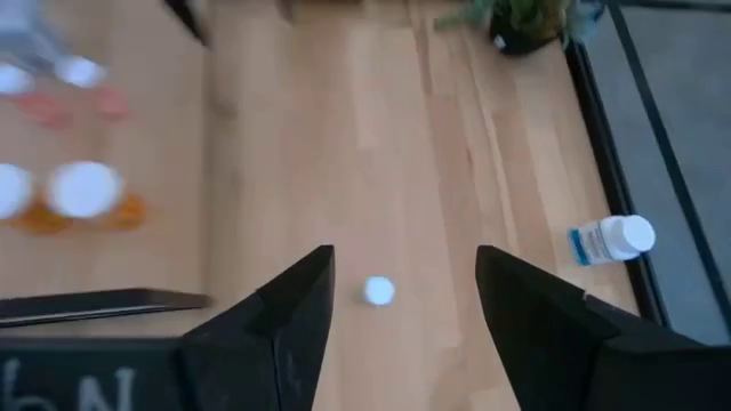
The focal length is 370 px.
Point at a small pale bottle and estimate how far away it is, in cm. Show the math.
Location: (89, 195)
Endpoints: (48, 181), (144, 205)
Size in pixels = √((144 - 48)² + (205 - 181)²) = 99 px
True size ≈ 7.8 cm
Distance from the camera = focal length · true size / size in pixels = 370 · 7.8 / 99 = 29.2 cm
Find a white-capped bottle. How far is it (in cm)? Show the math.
Location: (610, 240)
Endpoints: (609, 217), (615, 260)
Size in pixels = √((615 - 609)² + (260 - 217)²) = 43 px
True size ≈ 4.9 cm
Distance from the camera = focal length · true size / size in pixels = 370 · 4.9 / 43 = 42.2 cm
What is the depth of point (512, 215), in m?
0.468
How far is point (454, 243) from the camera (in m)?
0.441
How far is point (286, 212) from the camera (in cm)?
41.5
